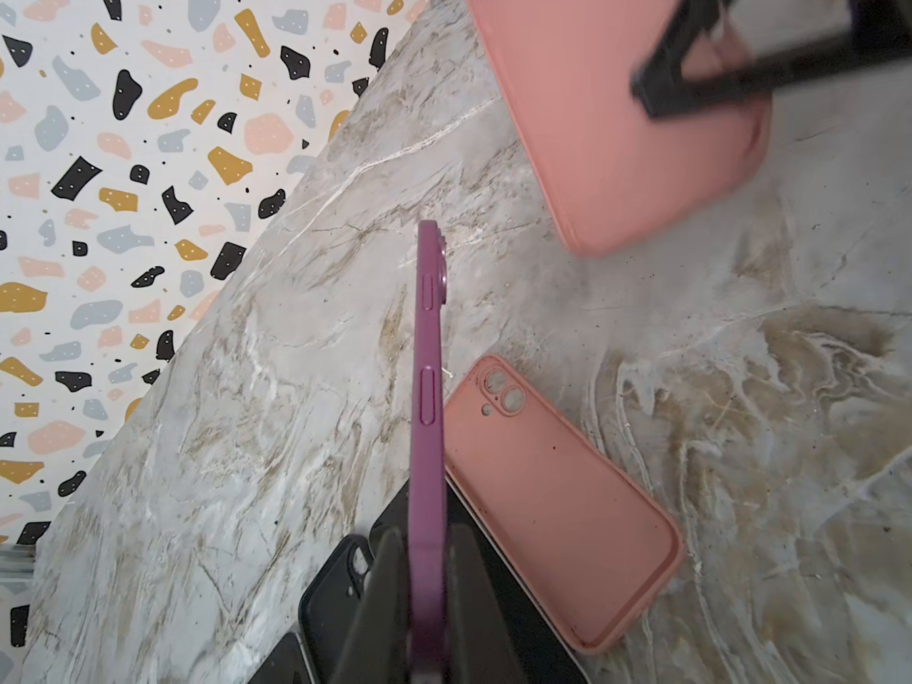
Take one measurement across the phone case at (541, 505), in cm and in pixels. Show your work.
Physical span ~ 7.5 cm
Edge pixels: (500, 548), (596, 450)
Apparent span = sqrt((596 - 500)**2 + (548 - 450)**2) = 137 px
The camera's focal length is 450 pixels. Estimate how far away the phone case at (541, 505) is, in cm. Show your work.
Distance = focal length * physical span / apparent span = 450 * 7.5 / 137 = 24.6 cm
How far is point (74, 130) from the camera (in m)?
0.508
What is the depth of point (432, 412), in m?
0.109
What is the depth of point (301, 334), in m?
0.467
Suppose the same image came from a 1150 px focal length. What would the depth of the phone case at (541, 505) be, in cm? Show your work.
Distance = focal length * physical span / apparent span = 1150 * 7.5 / 137 = 63.0 cm
